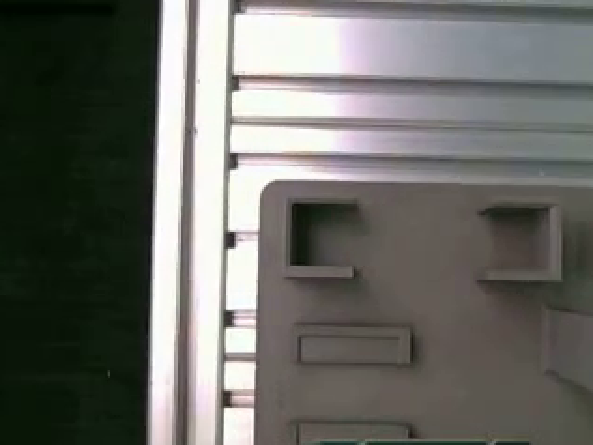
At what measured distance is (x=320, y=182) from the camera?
0.374m

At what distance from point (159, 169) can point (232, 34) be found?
0.256ft

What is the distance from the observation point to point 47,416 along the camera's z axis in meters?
1.226

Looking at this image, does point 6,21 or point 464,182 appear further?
point 6,21

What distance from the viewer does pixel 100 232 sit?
1.240 meters

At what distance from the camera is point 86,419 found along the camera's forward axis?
1220 mm

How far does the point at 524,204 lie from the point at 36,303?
106.2 centimetres

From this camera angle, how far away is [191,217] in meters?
0.383

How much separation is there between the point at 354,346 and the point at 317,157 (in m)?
0.097

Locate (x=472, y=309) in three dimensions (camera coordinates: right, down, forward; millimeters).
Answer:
(87, 43, 359)

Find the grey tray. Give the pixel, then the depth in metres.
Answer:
(416,277), 0.363 metres

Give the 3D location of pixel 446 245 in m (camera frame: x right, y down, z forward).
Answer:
(0.074, 0.012, 0.362)

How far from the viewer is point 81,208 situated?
1.246 metres

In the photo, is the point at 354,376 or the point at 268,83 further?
the point at 268,83

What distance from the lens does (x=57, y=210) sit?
4.100 feet

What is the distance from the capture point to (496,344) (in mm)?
357

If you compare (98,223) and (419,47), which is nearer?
(419,47)

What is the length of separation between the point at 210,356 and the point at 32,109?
3.275ft
